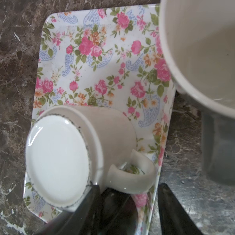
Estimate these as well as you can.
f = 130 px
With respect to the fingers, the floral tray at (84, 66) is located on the left.
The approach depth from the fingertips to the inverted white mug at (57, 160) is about 1.6 cm.
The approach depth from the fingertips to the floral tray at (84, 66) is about 14.3 cm.
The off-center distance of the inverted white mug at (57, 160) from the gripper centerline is 5.5 cm left.
